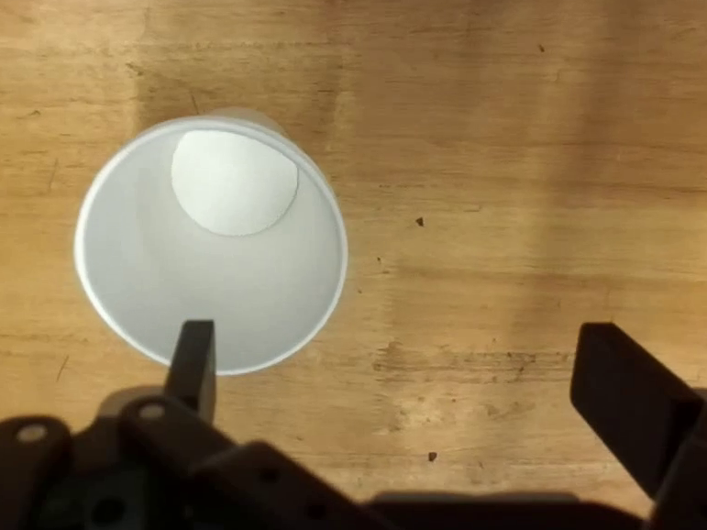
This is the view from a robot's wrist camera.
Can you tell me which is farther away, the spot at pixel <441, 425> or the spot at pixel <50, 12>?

The spot at pixel <441, 425>

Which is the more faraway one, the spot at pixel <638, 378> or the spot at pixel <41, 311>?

The spot at pixel <41, 311>

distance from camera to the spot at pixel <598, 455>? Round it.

41 centimetres

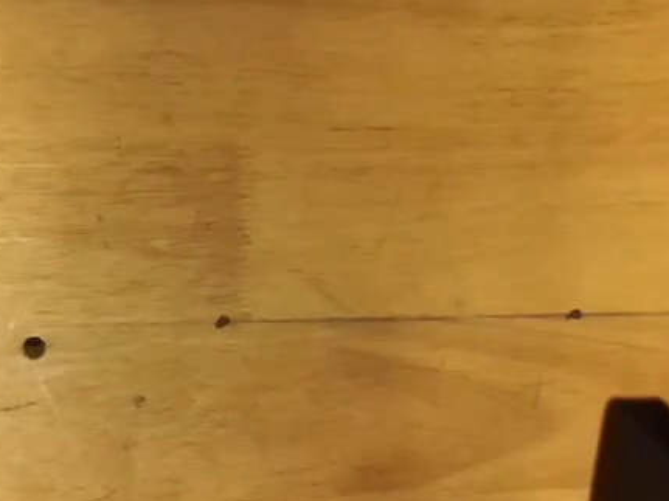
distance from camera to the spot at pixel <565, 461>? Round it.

50 centimetres

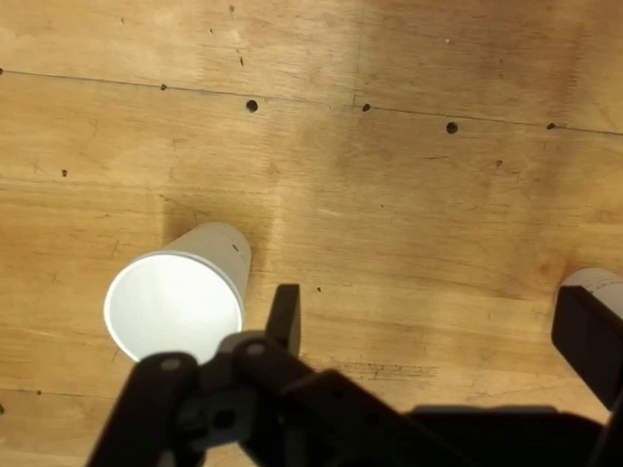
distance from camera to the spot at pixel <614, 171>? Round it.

37 centimetres

